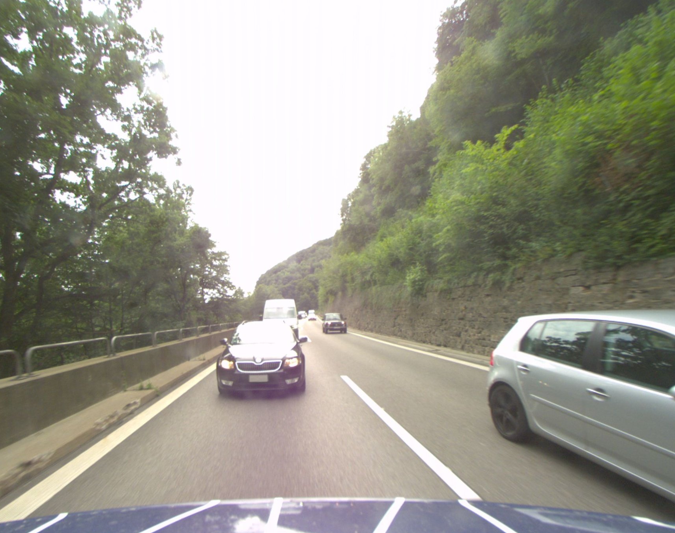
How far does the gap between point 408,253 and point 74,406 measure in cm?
1751

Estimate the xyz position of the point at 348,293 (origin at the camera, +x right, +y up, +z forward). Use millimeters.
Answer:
(1040, -3298, 43482)

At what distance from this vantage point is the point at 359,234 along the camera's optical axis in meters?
66.8

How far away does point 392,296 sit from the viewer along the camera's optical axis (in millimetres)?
22867

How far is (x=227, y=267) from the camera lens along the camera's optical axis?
182 ft

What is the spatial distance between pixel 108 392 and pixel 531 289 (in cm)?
1039

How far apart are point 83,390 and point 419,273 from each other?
1532 centimetres

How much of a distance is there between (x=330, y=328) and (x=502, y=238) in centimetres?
1949

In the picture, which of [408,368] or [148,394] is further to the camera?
[408,368]

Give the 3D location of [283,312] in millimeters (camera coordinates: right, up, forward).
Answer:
(-3488, -2868, 22181)

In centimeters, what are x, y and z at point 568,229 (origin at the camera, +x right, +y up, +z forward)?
(536, 78, 978)

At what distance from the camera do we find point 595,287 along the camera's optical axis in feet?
27.9

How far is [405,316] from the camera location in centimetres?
1962

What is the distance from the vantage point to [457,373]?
5.26 meters

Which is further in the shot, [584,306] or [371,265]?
[371,265]

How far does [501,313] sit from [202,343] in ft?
34.4

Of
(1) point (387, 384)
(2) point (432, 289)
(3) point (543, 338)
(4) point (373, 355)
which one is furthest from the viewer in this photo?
(2) point (432, 289)

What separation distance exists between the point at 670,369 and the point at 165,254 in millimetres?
25769

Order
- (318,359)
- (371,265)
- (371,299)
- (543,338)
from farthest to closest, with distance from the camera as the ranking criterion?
(371,265)
(371,299)
(318,359)
(543,338)

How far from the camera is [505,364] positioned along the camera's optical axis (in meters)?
5.02

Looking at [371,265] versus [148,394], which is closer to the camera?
[148,394]

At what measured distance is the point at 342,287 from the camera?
48918 mm

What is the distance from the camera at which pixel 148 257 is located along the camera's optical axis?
2270 cm
